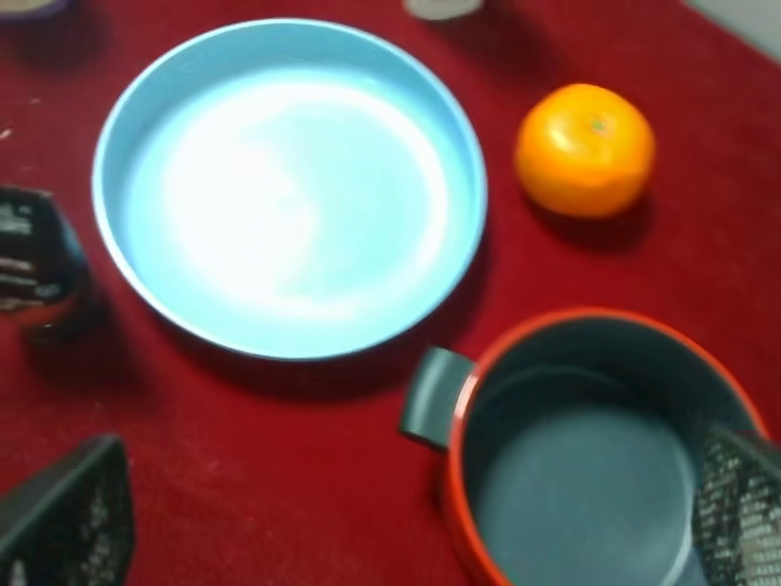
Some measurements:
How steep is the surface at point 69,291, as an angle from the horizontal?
88°

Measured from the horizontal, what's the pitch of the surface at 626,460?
1°

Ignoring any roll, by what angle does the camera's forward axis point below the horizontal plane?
67°

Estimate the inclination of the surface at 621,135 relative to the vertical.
83°

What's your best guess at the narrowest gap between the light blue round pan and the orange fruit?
23 mm

